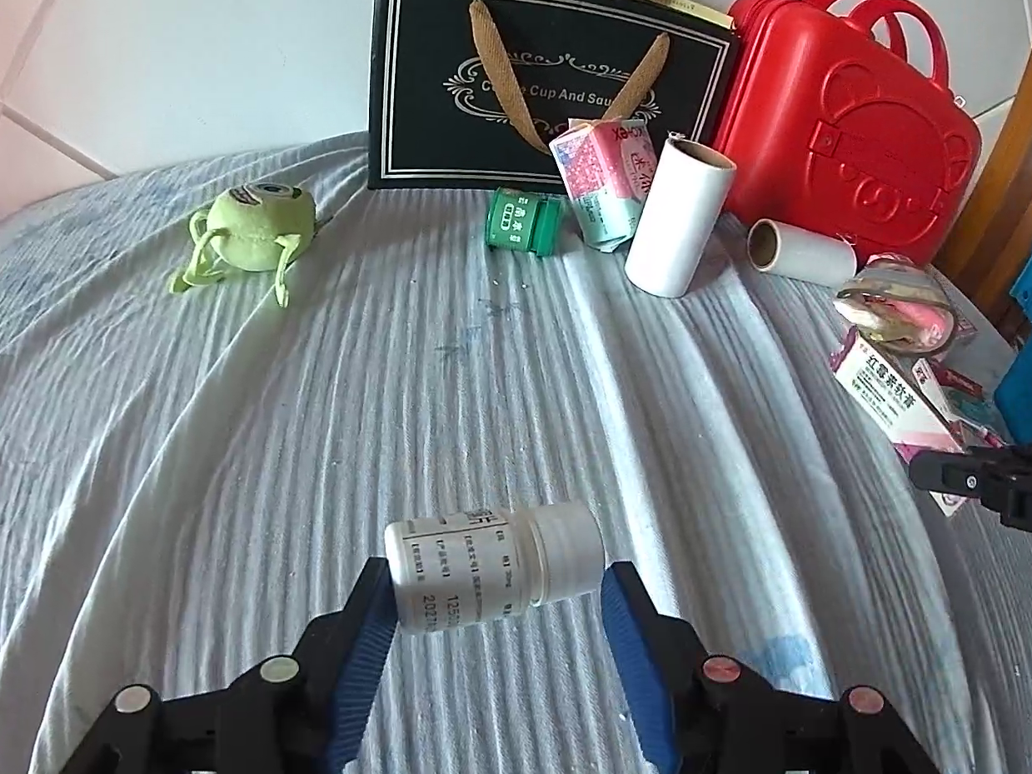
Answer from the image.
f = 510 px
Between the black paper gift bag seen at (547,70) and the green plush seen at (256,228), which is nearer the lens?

The green plush

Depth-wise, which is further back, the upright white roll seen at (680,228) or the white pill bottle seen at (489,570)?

The upright white roll

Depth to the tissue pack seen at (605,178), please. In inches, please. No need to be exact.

Approx. 12 in

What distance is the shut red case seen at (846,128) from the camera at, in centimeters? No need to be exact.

Approx. 29 cm

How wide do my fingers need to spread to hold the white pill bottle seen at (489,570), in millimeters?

Approx. 25 mm

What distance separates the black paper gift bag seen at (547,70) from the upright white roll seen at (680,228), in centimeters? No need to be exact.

Approx. 16 cm

